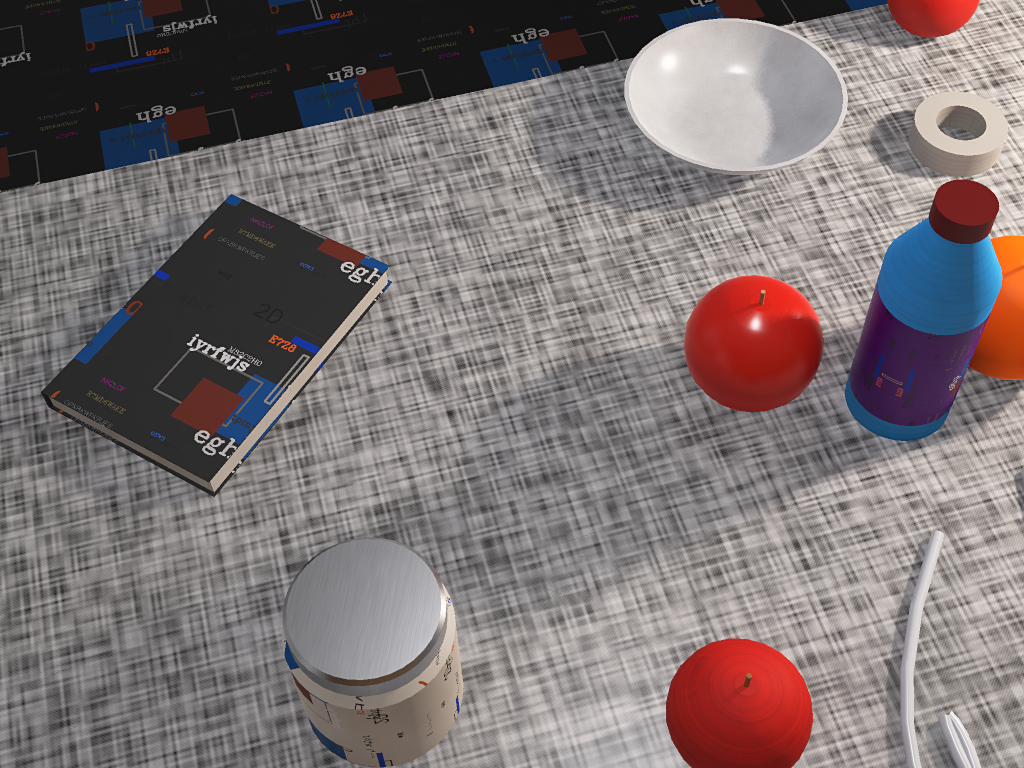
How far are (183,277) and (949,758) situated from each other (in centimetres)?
50.4

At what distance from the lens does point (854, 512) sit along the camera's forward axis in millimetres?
740

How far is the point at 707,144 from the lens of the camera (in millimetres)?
900

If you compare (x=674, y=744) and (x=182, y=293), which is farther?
(x=182, y=293)

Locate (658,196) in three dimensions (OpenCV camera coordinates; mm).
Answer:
(94, -120, 879)

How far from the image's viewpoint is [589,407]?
784 mm

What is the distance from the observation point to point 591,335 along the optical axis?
815mm

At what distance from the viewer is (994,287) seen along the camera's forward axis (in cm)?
67.8

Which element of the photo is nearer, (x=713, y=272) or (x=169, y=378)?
(x=169, y=378)

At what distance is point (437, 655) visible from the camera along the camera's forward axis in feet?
2.002

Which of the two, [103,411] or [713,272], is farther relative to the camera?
[713,272]

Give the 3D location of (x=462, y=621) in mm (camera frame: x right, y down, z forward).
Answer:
(-26, 122, 708)

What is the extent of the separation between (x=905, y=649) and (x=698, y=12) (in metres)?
1.803

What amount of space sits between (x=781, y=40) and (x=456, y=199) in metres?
0.248

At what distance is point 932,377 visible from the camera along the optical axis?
2.353 feet

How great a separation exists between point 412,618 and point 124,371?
0.278 meters

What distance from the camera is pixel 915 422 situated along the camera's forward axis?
2.465 ft
